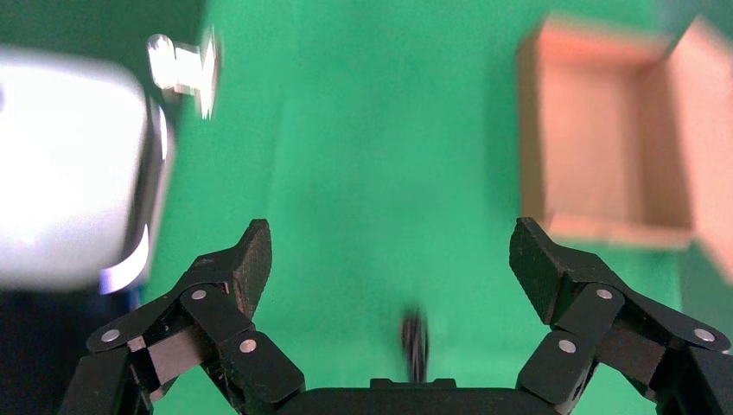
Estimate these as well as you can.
Of pixel (194, 316) and pixel (702, 36), which lies nearer to the camera? -> It looks like pixel (194, 316) is nearer.
Of pixel (515, 255) and pixel (645, 50), which lies nearer to the camera? -> It looks like pixel (515, 255) is nearer.
Of pixel (75, 73) and pixel (549, 97), which lies nearer to the camera? -> It looks like pixel (75, 73) is nearer.
Give the depth of pixel (443, 290) relative to the camera. Measure in inches. Roughly is fine. -> 15 inches or so.
Can you estimate how far pixel (515, 255) is from pixel (645, 50) (inches)? Roughly is fine. -> Best guess: 19 inches.
Based on this photo, what's the distance between pixel (702, 36) and pixel (194, 316) (inches)? Roughly is fine. -> About 26 inches.
What is the distance between pixel (75, 73) and pixel (443, 290), measured point to point (inches)? Roughly is fine. -> Around 17 inches.
